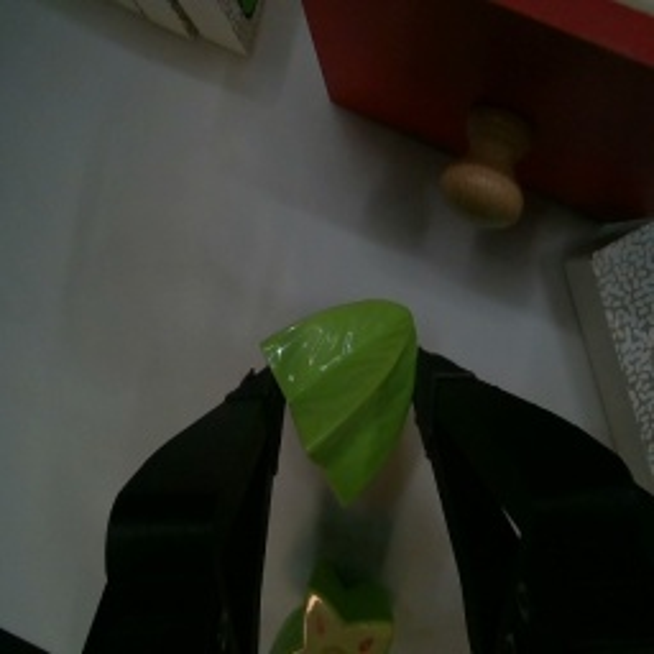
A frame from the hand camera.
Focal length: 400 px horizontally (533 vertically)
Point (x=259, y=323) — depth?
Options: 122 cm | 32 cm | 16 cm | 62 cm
16 cm
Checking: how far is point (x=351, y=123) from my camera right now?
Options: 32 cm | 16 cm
16 cm
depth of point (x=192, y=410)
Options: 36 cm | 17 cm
17 cm
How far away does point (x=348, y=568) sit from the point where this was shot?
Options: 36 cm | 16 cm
16 cm
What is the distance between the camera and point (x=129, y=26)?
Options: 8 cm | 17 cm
17 cm
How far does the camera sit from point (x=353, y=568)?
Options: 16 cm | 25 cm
16 cm
